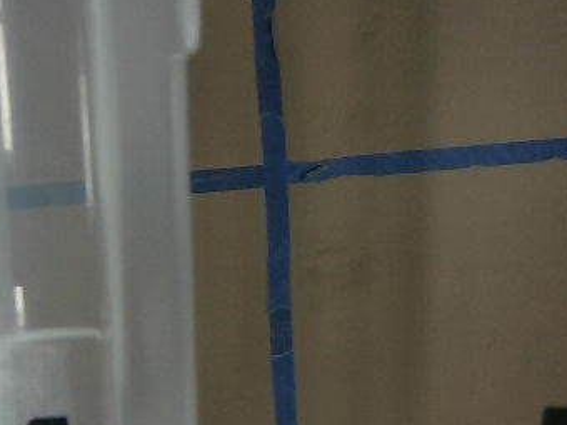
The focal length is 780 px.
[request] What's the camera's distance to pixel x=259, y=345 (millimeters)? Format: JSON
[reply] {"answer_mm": 350}
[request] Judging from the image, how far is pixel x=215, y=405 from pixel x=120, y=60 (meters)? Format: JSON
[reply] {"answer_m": 0.161}
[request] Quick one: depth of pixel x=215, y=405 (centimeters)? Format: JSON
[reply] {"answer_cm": 35.7}
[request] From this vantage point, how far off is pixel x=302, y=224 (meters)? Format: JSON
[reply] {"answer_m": 0.335}
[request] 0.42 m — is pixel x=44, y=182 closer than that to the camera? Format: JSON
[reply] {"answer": true}
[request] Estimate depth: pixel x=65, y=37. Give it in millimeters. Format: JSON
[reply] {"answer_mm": 294}
